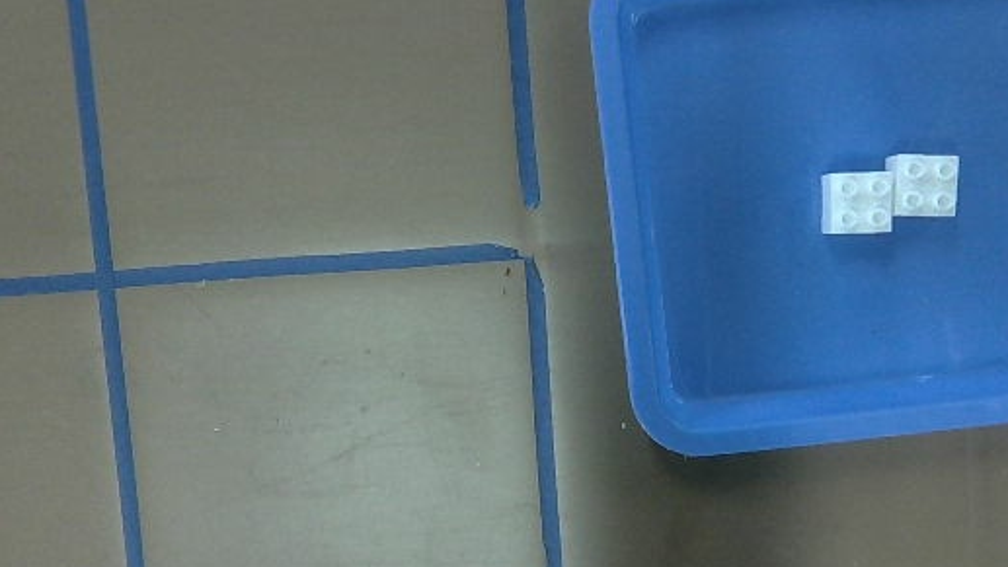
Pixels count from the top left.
Question: Which vertical direction in the image is the block at <854, 197> from the blue tray at <773, 61>? Answer up or down.
Answer: Down.

Question: I'm curious, is the block at <854, 197> narrower than 50 mm? Write 1 for yes and 0 for no.
Answer: 1

Question: right or left: to end up in the horizontal centre of the frame, which way does the block at <854, 197> move?
Answer: Left.

